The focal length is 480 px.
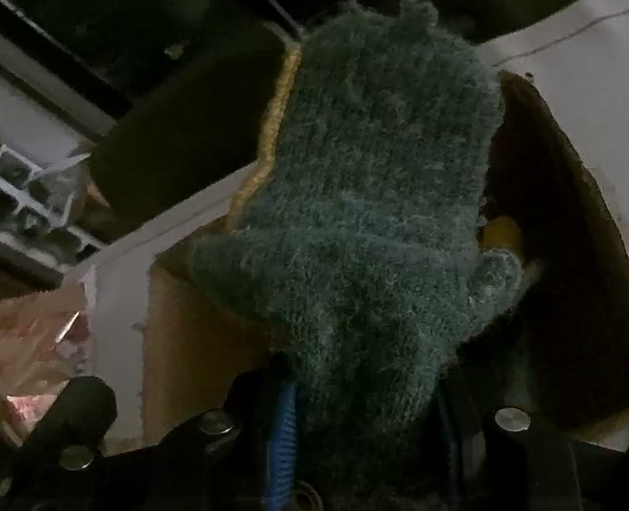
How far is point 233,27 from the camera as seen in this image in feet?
4.550

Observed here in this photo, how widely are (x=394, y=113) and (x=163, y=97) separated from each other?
1.537 ft

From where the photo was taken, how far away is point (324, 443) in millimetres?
97

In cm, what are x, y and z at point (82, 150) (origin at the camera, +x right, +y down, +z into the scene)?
(-91.5, -38.4, 166.7)

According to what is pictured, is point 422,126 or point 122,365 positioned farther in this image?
point 122,365

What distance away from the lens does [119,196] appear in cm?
63.7

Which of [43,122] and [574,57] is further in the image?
[43,122]

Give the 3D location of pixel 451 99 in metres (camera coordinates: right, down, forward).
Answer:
(0.037, -0.043, 0.122)

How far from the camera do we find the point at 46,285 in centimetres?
190.8

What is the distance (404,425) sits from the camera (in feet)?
0.298

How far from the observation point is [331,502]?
0.095 metres

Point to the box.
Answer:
(576, 263)

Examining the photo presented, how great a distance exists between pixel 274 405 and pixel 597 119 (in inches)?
12.98

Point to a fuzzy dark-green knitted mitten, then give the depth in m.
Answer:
[384,202], 0.120 m

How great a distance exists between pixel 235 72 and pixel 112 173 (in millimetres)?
249

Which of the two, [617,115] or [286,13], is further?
[286,13]

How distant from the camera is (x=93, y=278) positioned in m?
0.650

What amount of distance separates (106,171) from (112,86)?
3.786 ft

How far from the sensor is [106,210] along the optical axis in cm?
168.3
